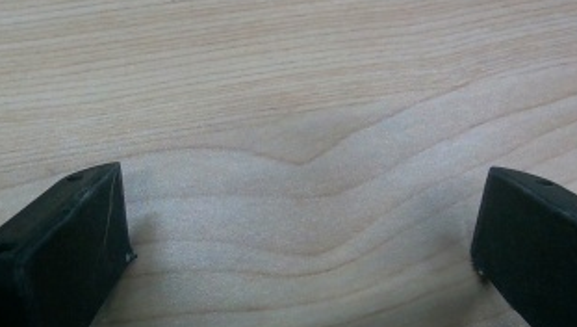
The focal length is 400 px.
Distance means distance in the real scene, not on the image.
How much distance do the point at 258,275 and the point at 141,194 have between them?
0.123 ft

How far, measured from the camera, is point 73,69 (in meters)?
0.121

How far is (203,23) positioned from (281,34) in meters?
0.026

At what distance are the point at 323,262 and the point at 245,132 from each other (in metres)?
0.042

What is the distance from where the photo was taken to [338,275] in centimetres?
9.7

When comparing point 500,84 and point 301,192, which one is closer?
point 301,192

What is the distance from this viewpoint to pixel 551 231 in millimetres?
68

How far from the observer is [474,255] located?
0.101 metres

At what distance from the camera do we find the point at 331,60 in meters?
0.128

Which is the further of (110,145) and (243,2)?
(243,2)

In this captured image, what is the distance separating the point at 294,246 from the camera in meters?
0.100

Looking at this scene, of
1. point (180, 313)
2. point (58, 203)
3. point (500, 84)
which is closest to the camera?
point (58, 203)

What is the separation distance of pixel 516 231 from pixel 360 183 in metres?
0.041

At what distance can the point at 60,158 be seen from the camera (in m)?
0.107

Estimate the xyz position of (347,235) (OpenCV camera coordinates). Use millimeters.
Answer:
(15, 18, 102)

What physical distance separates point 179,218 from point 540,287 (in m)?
0.078

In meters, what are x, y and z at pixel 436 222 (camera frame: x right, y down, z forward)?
(0.038, 0.015, 0.105)

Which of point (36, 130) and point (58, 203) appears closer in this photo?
point (58, 203)

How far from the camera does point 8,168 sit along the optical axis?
4.14 inches

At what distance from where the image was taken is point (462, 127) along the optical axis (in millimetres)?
119

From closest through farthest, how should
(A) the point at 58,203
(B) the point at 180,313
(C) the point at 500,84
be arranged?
(A) the point at 58,203
(B) the point at 180,313
(C) the point at 500,84

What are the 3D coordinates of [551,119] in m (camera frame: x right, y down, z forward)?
(0.077, -0.013, 0.122)

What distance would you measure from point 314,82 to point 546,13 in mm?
85
